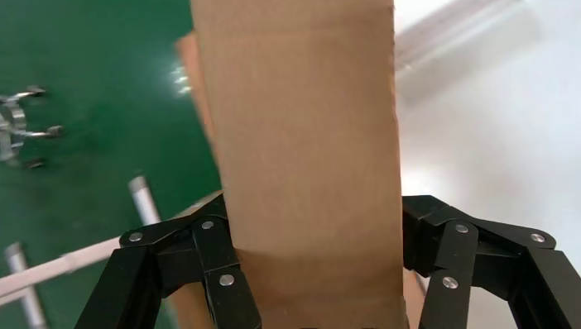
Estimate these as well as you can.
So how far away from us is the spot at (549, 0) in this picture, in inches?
16
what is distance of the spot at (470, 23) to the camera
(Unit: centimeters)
43
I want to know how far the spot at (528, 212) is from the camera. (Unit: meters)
0.46
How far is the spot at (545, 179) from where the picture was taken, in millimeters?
442
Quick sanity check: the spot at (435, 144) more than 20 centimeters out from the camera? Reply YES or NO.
YES
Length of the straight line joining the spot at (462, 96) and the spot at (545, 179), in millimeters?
146
